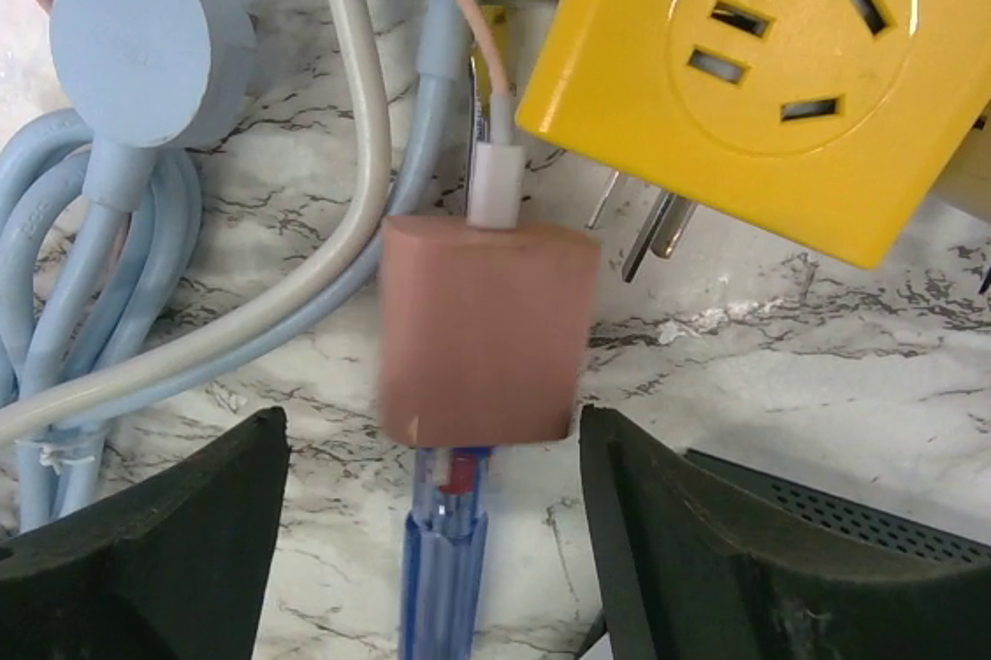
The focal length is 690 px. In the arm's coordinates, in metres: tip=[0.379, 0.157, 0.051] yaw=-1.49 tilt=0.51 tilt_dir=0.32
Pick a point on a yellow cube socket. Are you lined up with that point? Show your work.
Yellow cube socket: at (759, 48)
Where the gripper would land: (438, 423)
Offset right in the image: about 0.051 m
Offset up in the image: about 0.074 m
Image right, in the arm's axes = (cos(yaw), sin(yaw)) = (cos(-1.49), sin(-1.49)) = (0.081, -0.997)
Image up, in the arm's axes = (-sin(yaw), cos(yaw)) = (0.997, 0.081)
Move = offset right * image right + offset up * image up = 0.051 * (0.081, -0.997) + 0.074 * (0.997, 0.081) = (0.078, -0.045) m
Target = tip + move = (0.379, 0.157) + (0.078, -0.045) = (0.457, 0.112) m
Distance to move = sqrt(0.078^2 + (-0.045)^2) = 0.090 m
Lined up (within 0.02 m)? 0.090 >= 0.02, so no
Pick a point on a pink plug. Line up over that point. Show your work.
Pink plug: at (480, 329)
Where the gripper would land: (438, 423)
Offset right in the image: about 0.010 m
Offset up in the image: about 0.023 m
Image right, in the arm's axes = (cos(yaw), sin(yaw)) = (cos(-1.49), sin(-1.49)) = (0.081, -0.997)
Image up, in the arm's axes = (-sin(yaw), cos(yaw)) = (0.997, 0.081)
Move = offset right * image right + offset up * image up = 0.010 * (0.081, -0.997) + 0.023 * (0.997, 0.081) = (0.024, -0.008) m
Target = tip + move = (0.379, 0.157) + (0.024, -0.008) = (0.403, 0.149) m
Distance to move = sqrt(0.024^2 + (-0.008)^2) = 0.025 m
Lined up to begin with (within 0.02 m)? 0.025 >= 0.02, so no
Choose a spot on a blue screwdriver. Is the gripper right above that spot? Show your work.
Blue screwdriver: at (447, 602)
Where the gripper would land: (438, 423)
Offset right in the image: about -0.002 m
Offset up in the image: about -0.058 m
Image right, in the arm's axes = (cos(yaw), sin(yaw)) = (cos(-1.49), sin(-1.49)) = (0.081, -0.997)
Image up, in the arm's axes = (-sin(yaw), cos(yaw)) = (0.997, 0.081)
Move = offset right * image right + offset up * image up = -0.002 * (0.081, -0.997) + (-0.058) * (0.997, 0.081) = (-0.058, -0.003) m
Target = tip + move = (0.379, 0.157) + (-0.058, -0.003) = (0.321, 0.154) m
Distance to move = sqrt((-0.058)^2 + (-0.003)^2) = 0.058 m
Lined up (within 0.02 m)? 0.058 >= 0.02, so no
